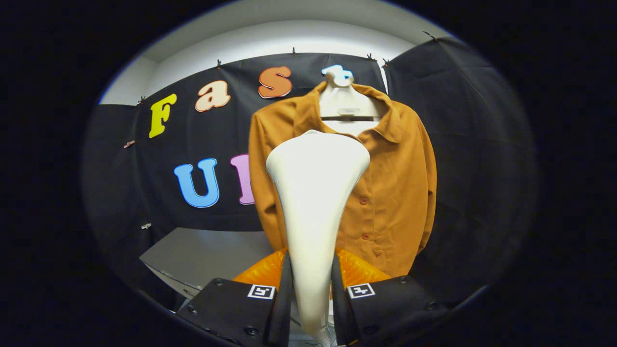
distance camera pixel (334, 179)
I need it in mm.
121 mm.
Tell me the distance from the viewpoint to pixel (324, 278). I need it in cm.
10.1 cm.
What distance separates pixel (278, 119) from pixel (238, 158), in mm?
614 mm.
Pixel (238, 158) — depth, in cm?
80.6 cm.
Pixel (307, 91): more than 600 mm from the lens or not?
Yep.
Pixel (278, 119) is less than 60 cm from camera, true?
Yep.
